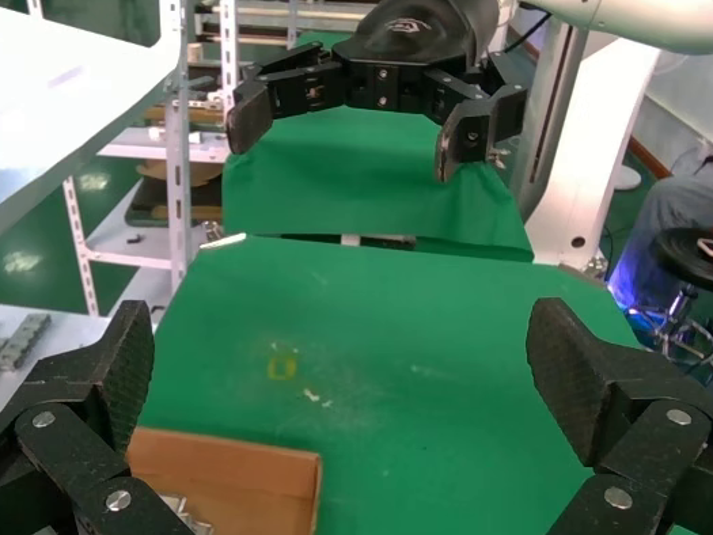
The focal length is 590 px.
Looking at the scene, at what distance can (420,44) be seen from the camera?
348 mm

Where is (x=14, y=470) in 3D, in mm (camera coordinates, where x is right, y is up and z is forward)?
(-59, -35, 95)

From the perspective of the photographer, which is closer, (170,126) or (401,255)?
(170,126)

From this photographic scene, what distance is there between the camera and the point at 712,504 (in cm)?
10.5

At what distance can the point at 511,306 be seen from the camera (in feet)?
2.66

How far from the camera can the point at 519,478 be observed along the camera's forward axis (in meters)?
0.57

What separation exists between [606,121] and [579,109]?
86 mm

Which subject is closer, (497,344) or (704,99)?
(497,344)

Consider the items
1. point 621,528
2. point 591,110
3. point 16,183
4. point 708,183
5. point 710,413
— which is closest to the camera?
point 621,528

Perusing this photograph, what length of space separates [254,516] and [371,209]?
97.5 cm

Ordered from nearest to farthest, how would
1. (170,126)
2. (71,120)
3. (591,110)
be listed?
(71,120)
(170,126)
(591,110)

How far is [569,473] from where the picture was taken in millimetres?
587

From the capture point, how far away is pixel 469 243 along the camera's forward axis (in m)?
1.41

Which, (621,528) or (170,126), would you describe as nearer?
(621,528)

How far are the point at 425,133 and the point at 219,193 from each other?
77.0cm

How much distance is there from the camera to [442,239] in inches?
56.03

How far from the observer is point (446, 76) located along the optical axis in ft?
1.10

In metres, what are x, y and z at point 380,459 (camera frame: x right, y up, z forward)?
(0.022, -0.185, 0.571)

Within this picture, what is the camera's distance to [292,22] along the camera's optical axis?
225.8 cm

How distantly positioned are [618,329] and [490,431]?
27.7 centimetres

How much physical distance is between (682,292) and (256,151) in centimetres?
167.0

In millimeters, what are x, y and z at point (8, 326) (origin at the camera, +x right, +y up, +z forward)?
(-524, -89, 838)

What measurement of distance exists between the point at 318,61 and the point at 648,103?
149.83 inches
